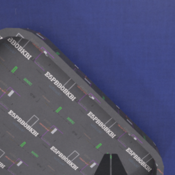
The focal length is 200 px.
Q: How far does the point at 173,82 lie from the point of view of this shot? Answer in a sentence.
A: The camera sees the point at 173,82 at a depth of 22.1cm.
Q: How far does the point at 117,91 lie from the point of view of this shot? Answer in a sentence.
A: The camera sees the point at 117,91 at a depth of 23.2cm.
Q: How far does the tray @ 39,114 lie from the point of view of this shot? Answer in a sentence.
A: The camera sees the tray @ 39,114 at a depth of 24.8cm.
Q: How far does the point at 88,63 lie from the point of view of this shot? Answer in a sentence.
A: The camera sees the point at 88,63 at a depth of 22.7cm.
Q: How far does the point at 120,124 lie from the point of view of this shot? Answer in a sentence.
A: The camera sees the point at 120,124 at a depth of 22.0cm.
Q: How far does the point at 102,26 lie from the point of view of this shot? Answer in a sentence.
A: The camera sees the point at 102,26 at a depth of 21.5cm.
